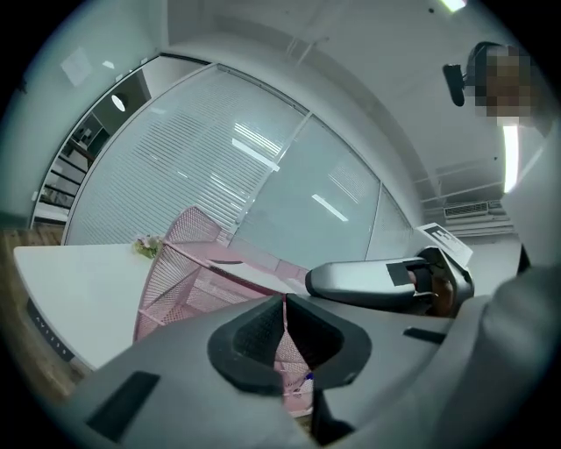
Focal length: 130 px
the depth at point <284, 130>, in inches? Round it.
35in
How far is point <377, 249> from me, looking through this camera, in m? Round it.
1.14m
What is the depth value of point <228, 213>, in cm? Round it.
70cm
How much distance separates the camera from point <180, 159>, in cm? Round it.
61cm
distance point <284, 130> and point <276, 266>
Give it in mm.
968mm
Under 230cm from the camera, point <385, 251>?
Yes
